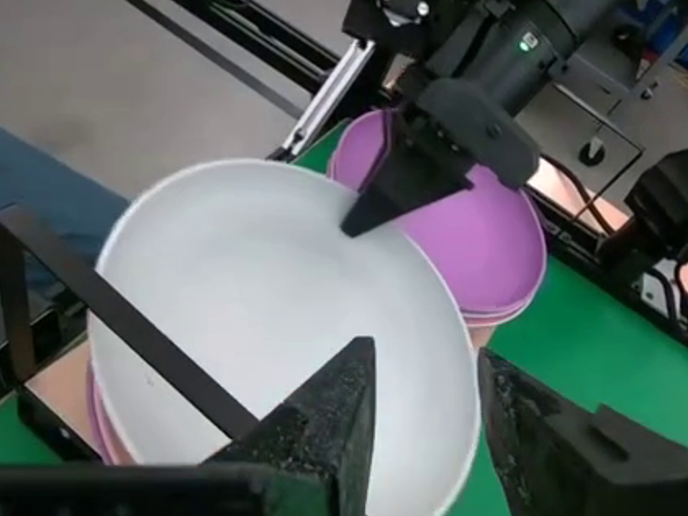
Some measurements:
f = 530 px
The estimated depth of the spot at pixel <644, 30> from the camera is 2751 millimeters.
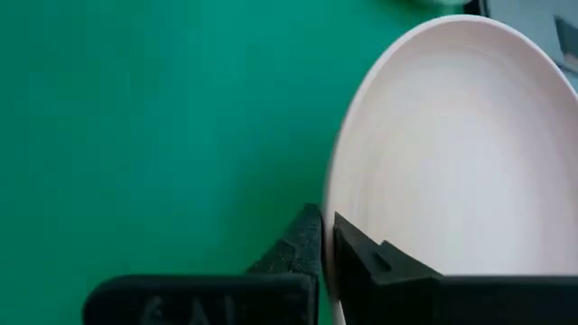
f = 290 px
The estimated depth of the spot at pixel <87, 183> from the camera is 151 millimeters.
